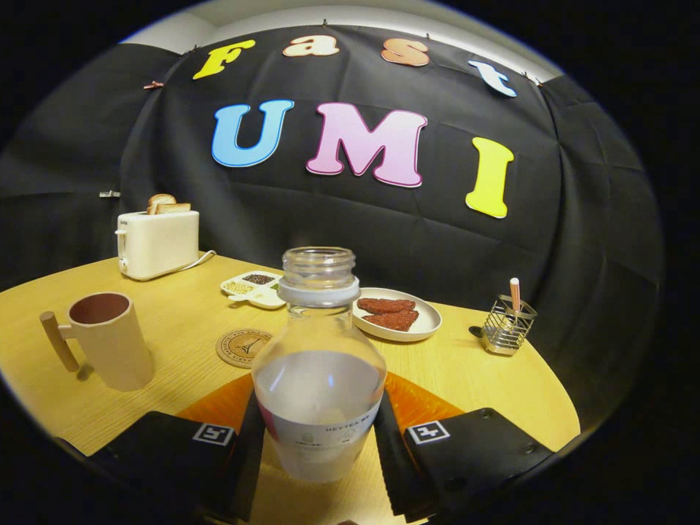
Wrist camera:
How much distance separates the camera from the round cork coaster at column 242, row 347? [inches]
9.9 in.
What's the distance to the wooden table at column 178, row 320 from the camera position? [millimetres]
281 mm.
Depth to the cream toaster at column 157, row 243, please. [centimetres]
40.3 cm.
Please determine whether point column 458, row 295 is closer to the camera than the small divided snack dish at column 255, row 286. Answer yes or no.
No.
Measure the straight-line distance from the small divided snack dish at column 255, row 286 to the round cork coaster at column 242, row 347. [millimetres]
205 mm.
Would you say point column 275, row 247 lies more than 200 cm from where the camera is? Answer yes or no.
No.
